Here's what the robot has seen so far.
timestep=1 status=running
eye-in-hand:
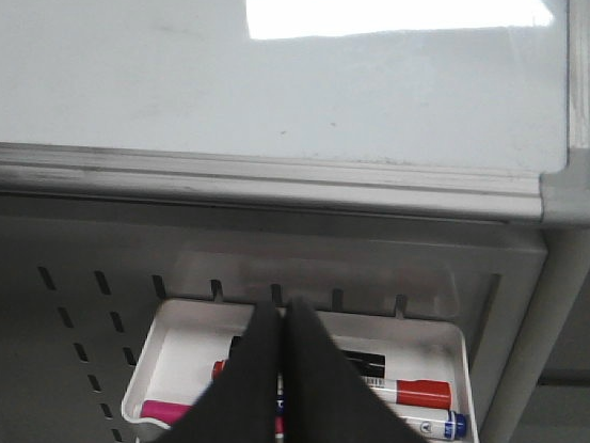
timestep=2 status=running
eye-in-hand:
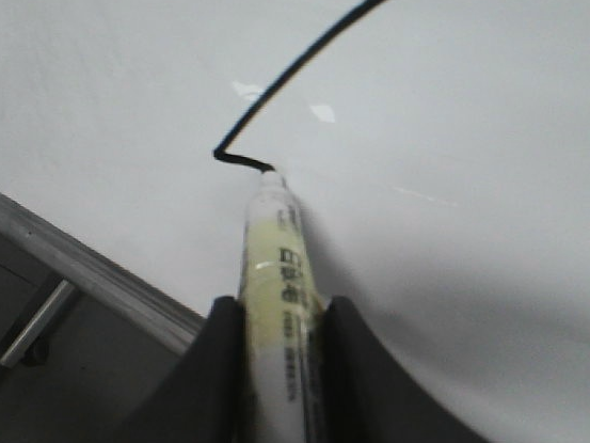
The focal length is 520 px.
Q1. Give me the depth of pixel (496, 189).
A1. 132 millimeters

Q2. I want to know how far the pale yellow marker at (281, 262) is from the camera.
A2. 119 millimeters

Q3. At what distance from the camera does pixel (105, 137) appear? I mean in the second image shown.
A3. 210 millimeters

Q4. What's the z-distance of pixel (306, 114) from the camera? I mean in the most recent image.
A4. 157 millimeters

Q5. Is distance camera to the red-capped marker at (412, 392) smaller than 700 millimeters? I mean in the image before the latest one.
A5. Yep

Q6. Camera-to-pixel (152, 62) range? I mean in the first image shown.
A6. 235 millimeters

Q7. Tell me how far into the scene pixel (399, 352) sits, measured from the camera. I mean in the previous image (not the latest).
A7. 344 millimeters

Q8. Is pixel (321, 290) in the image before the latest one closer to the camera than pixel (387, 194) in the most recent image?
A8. Nope

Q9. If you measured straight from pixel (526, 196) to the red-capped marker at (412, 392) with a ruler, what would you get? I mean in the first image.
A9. 156 millimeters

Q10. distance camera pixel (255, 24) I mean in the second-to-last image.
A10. 232 millimeters

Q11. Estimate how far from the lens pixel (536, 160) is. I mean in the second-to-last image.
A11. 216 millimeters

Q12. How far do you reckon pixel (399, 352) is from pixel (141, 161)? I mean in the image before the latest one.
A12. 209 millimeters

